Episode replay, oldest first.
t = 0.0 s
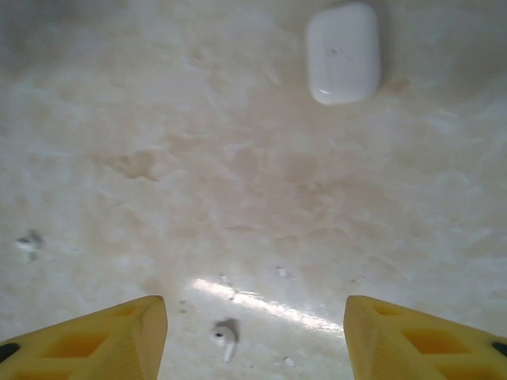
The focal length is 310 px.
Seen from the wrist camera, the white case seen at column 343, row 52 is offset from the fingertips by 55 mm to the right.
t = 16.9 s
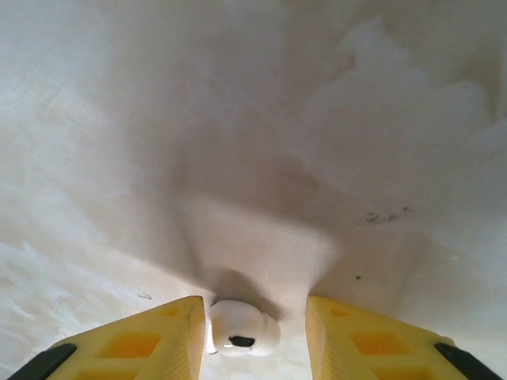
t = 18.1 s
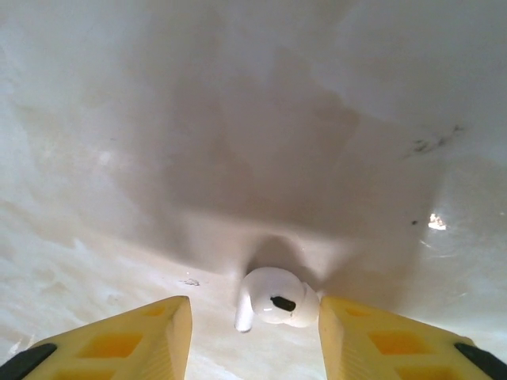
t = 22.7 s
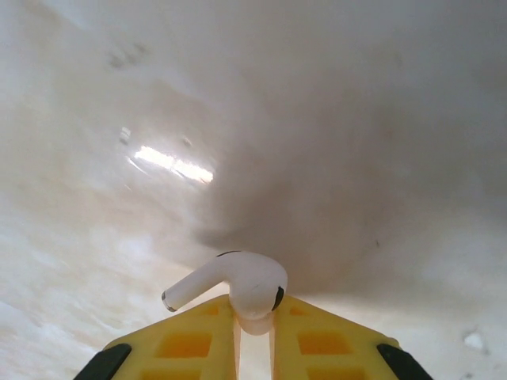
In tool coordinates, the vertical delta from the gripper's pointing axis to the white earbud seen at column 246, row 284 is 15 mm up.
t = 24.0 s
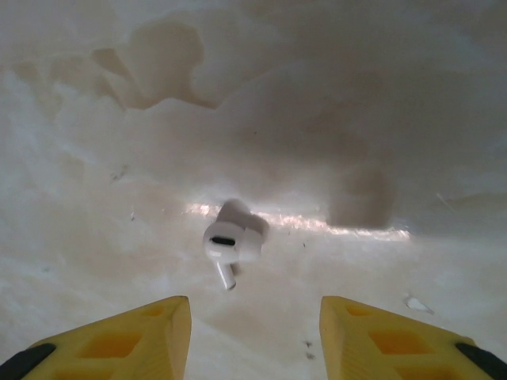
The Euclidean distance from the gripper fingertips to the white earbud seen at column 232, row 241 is 33 mm.
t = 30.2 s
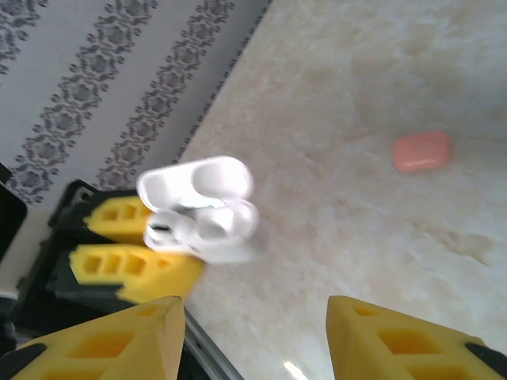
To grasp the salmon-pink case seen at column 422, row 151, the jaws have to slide right.
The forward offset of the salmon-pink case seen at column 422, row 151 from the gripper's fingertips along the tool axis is 267 mm.
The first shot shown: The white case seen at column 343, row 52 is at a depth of 189 mm.
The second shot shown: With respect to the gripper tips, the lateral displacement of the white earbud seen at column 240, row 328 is 4 mm to the left.
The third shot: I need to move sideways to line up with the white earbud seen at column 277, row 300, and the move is 6 mm to the right.
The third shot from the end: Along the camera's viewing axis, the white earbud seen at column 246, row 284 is 82 mm out.
